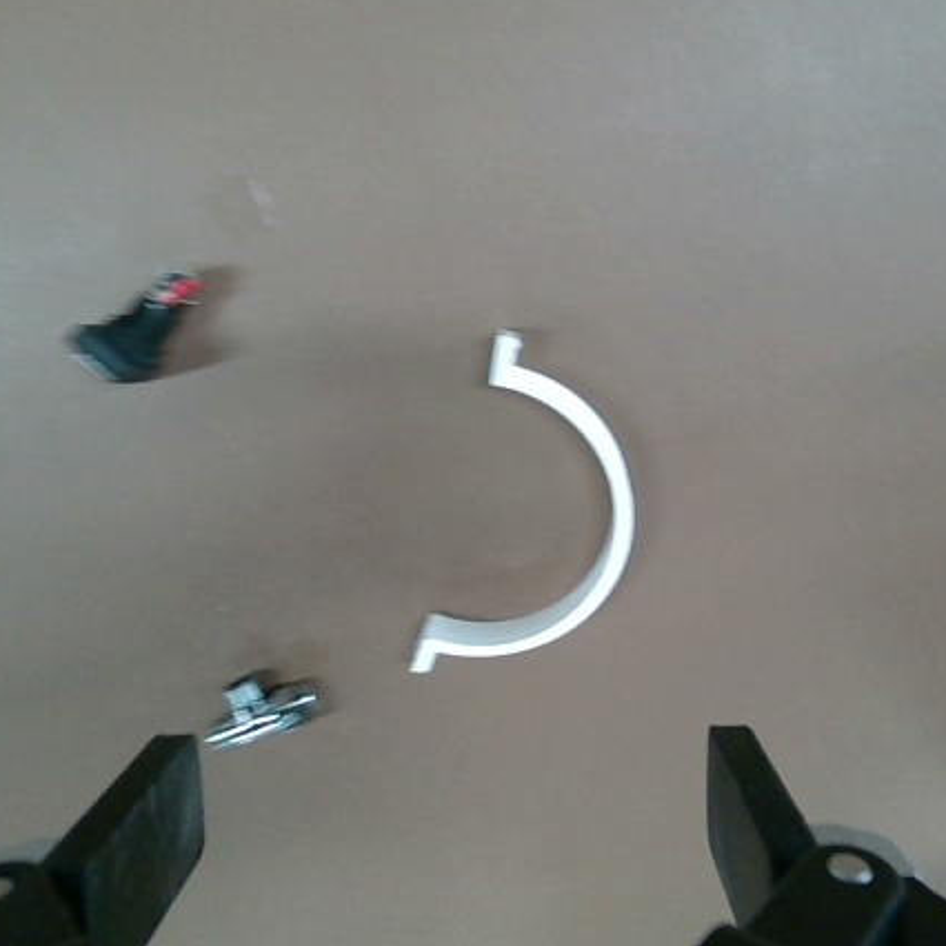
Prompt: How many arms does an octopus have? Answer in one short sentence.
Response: An octopus has eight arms.

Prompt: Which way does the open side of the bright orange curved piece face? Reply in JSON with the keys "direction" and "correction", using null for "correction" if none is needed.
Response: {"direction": "left", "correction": "The curved piece is white, not orange."}

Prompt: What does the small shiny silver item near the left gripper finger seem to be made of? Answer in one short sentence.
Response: It seems to be made of metal.

Prompt: Robot self-check: advance 10 centimetres in gripper direction; still short of the small black-and-red switch located at (138, 336)? Yes or no?
Response: Yes

Prompt: I'm trying to aim at the small black-and-red switch located at (138, 336) — tell me the sideways and up/down shift. Reply in plain English.
Response: It needs 17.5 centimetres left and 8.3 centimetres up.

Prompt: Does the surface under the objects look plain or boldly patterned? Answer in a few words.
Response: Mostly plain, with faint marks

